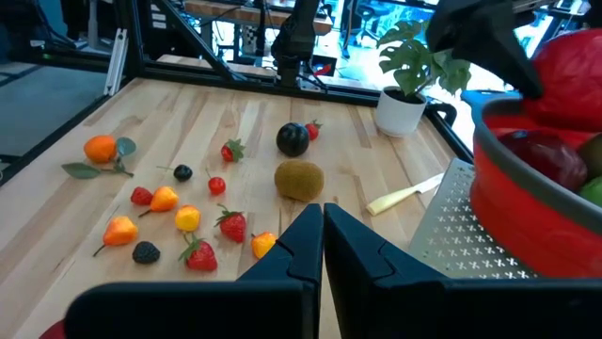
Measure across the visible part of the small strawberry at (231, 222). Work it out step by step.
Physical size ≈ 3.5 cm
Opposite edges: (218, 221), (246, 225)
Size in pixels = √((246 - 218)² + (225 - 221)²) = 28 px
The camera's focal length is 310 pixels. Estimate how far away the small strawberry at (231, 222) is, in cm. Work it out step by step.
Distance = focal length × physical size / size in pixels = 310 × 3.5 / 28 = 38.8 cm
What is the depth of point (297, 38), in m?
0.664
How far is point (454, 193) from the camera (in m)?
0.286
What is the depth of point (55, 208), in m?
0.375
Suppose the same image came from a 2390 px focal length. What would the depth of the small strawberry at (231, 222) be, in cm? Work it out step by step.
Distance = focal length × physical size / size in pixels = 2390 × 3.5 / 28 = 298.8 cm
